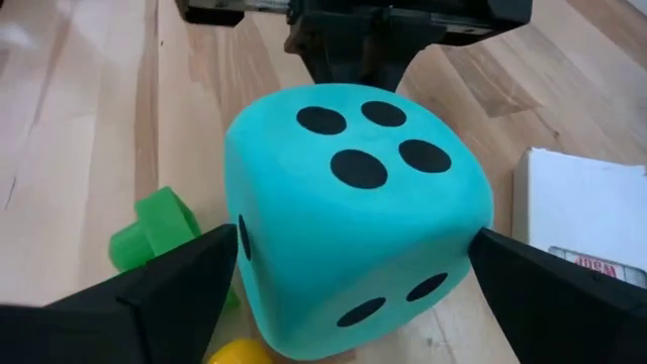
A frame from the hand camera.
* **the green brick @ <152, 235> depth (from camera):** 6.0 inches
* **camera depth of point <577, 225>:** 6.4 inches
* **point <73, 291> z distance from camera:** 6.7 inches
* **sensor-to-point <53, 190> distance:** 8.0 inches
